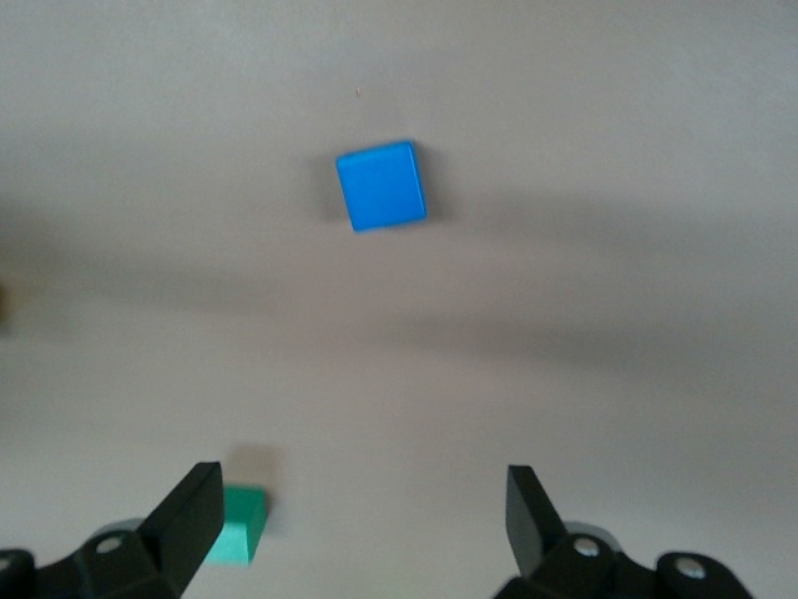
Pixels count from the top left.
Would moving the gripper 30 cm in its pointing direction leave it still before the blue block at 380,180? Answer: no
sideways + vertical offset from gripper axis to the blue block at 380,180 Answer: left by 0.1 cm / up by 11.9 cm
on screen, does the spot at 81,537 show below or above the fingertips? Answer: below
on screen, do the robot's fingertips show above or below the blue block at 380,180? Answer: below
